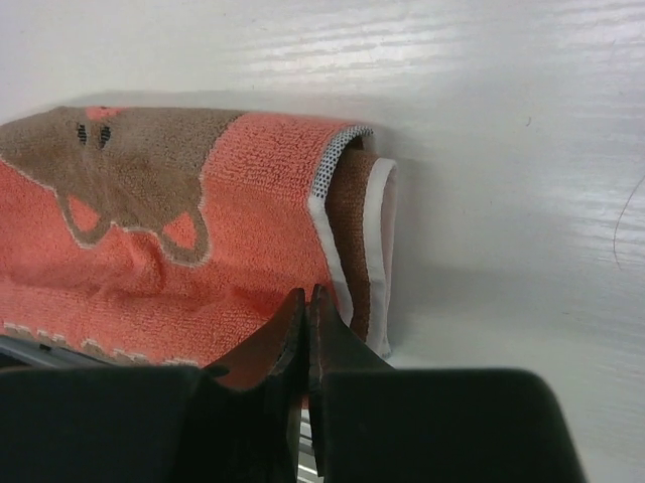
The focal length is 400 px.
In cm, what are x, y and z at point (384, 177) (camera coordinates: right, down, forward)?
(2.0, -2.2, 13.2)

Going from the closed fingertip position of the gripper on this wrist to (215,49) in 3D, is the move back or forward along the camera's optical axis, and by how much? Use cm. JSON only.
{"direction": "forward", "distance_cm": 2.1}

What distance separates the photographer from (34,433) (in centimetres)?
3.1

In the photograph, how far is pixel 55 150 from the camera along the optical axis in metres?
0.200

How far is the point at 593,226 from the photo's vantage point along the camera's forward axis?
13.3 centimetres

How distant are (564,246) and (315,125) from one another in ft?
0.319

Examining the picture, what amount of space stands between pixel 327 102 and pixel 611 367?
14.7 cm

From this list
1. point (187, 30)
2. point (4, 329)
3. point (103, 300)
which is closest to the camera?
point (187, 30)

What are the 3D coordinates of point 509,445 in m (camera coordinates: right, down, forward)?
(0.014, 0.015, 0.030)

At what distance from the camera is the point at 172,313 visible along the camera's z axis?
0.179m

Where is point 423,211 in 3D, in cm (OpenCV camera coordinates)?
(3.9, -1.3, 15.6)

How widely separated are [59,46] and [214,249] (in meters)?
0.145

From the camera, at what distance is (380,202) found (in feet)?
0.434

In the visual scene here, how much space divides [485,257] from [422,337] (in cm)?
4.7

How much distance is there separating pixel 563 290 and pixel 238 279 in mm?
129

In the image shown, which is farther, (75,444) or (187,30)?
(187,30)

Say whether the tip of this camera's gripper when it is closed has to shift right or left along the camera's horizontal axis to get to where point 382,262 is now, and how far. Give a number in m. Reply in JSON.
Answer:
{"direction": "right", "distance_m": 0.026}

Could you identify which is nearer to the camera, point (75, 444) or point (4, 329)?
point (75, 444)

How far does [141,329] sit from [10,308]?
0.108 meters

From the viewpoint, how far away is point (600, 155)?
125 mm

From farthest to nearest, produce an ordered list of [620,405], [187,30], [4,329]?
[4,329]
[187,30]
[620,405]

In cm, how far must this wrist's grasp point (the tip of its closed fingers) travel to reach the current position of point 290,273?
1.4

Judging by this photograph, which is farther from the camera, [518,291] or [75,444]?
[518,291]

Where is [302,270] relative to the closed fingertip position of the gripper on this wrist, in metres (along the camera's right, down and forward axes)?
(-0.003, -0.009, 0.005)

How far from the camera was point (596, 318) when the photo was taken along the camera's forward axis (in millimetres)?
142

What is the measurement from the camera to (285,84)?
0.532 feet

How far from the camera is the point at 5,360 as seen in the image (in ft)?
1.153
